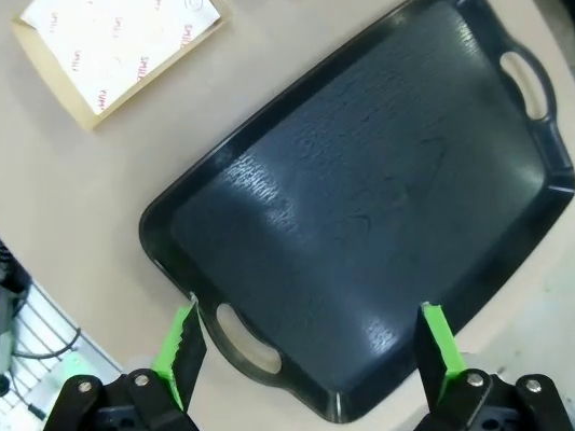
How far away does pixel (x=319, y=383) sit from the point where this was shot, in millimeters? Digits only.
368
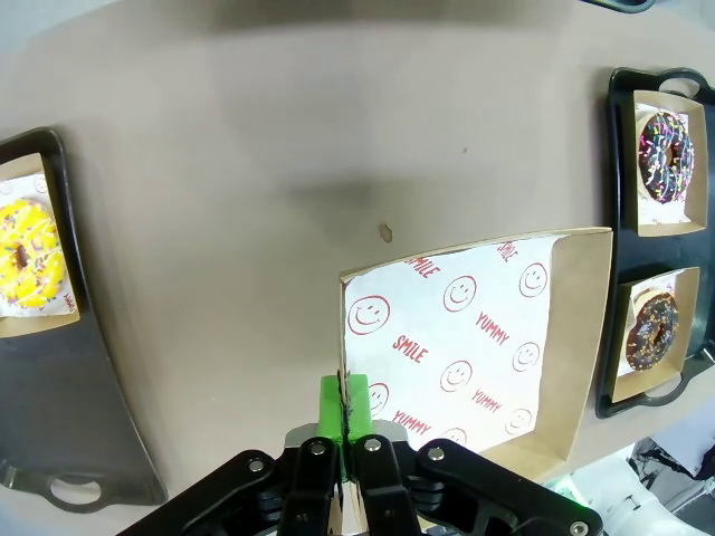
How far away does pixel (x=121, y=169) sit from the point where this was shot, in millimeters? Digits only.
289
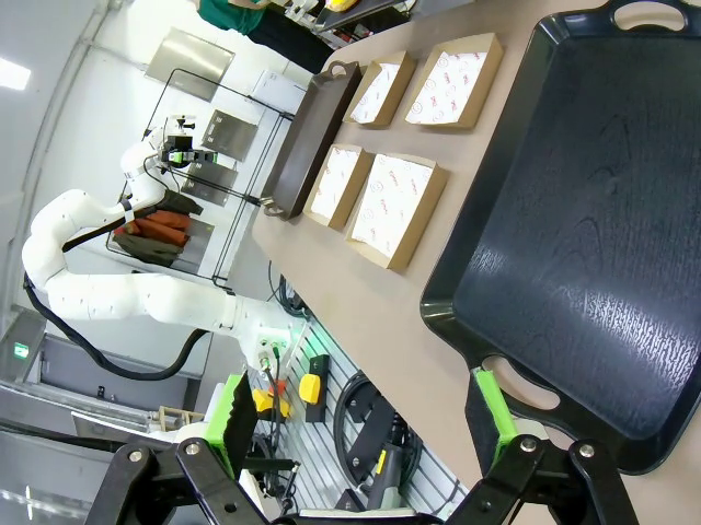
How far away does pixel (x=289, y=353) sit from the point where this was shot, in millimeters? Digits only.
993
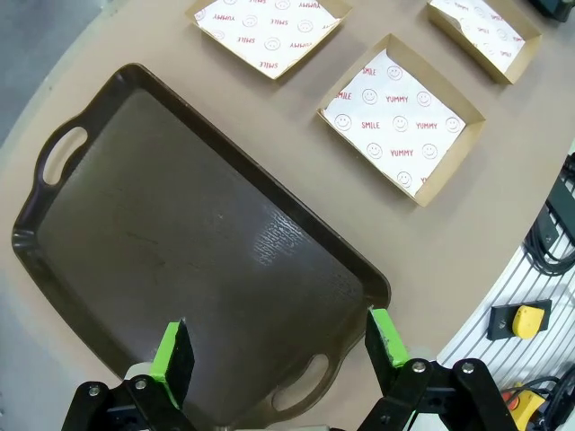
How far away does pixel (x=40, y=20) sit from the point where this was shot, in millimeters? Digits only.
341
